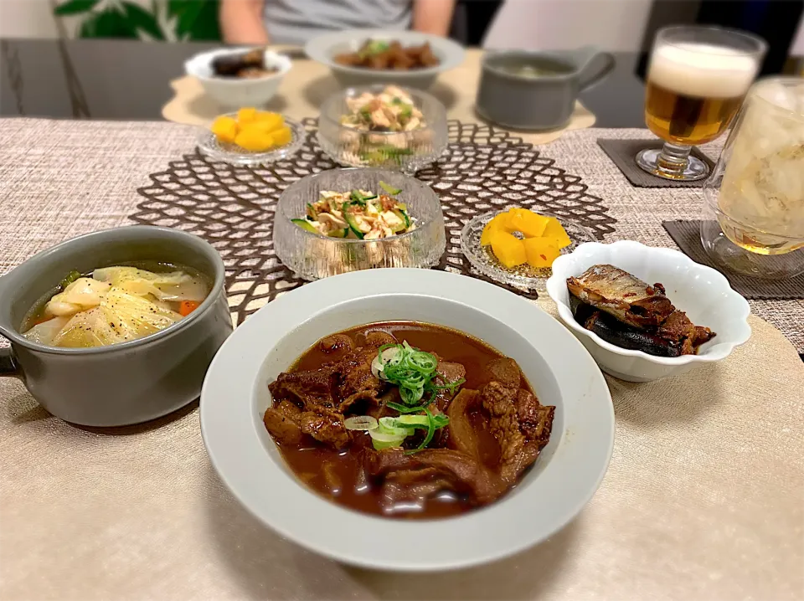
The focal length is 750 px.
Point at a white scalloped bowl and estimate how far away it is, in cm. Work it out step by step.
Location: (681, 292)
Endpoints: (547, 280), (749, 329)
Apparent size = sqrt((749 - 547)^2 + (329 - 280)^2) = 208 px
Physical size ≈ 12.2 cm
Distance from the camera = focal length * physical size / apparent size = 750 * 12.2 / 208 = 44.0 cm
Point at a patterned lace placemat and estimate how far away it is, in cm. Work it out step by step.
Location: (258, 193)
Endpoints: (134, 220), (583, 183)
Apparent size = sqrt((583 - 134)^2 + (220 - 183)^2) = 451 px
Physical size ≈ 36.9 cm
Distance from the camera = focal length * physical size / apparent size = 750 * 36.9 / 451 = 61.4 cm
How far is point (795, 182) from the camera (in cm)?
48.8
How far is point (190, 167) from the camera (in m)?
0.65
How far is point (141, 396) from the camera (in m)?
0.37
